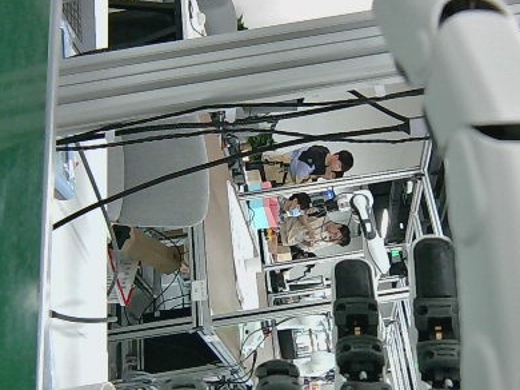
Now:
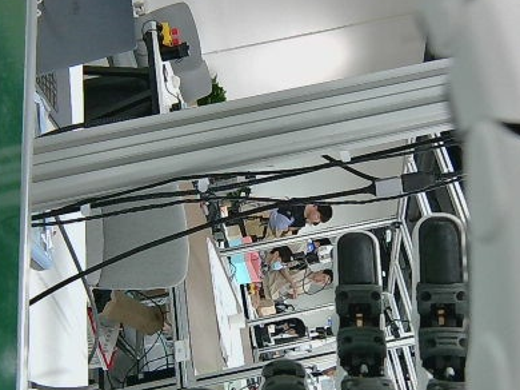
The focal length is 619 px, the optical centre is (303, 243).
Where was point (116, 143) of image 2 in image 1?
[139, 68]
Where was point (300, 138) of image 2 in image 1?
[329, 70]
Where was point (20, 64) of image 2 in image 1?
out of view
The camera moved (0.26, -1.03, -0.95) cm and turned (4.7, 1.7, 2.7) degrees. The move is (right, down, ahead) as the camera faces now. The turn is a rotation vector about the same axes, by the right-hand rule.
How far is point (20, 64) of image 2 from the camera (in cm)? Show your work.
In image 1: out of view, so can't triangulate
Depth by eye ≈ 38.6 cm
